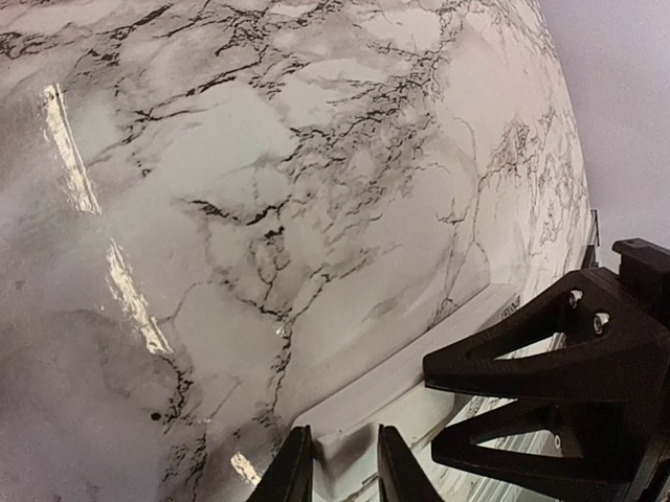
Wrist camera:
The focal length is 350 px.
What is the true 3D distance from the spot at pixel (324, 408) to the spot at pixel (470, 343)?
Roughly 52 mm
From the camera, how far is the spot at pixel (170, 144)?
Roughly 81 mm
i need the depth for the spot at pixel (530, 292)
Roughly 254 mm
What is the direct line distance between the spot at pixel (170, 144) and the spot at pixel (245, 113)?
Roughly 25 mm
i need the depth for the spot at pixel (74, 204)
Roughly 65 mm
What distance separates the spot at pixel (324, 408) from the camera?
Roughly 106 mm
